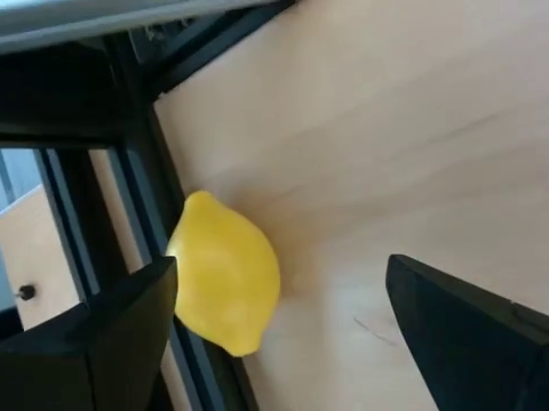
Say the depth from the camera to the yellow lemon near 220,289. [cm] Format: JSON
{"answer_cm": 13.0}
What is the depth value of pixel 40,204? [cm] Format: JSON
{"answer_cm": 21.8}
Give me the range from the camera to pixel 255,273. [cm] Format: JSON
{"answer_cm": 13.3}
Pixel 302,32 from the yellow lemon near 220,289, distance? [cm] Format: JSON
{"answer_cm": 10.1}
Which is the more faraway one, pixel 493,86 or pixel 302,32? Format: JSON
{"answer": "pixel 302,32"}
